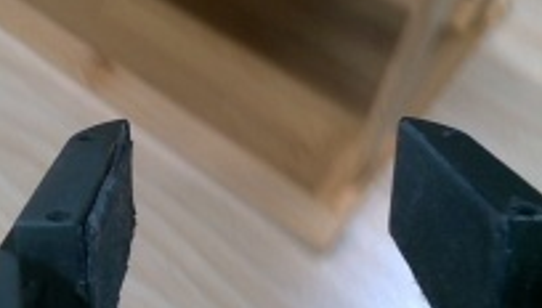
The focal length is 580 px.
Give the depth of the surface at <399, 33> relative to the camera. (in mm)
Approx. 360 millimetres.
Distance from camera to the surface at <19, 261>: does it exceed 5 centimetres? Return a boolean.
True
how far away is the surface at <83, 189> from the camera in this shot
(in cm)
Approx. 7.8 centimetres.
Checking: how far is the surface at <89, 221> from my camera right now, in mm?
Approx. 72 millimetres.
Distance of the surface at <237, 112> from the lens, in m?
Approx. 0.322 metres.
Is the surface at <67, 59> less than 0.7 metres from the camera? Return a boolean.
True
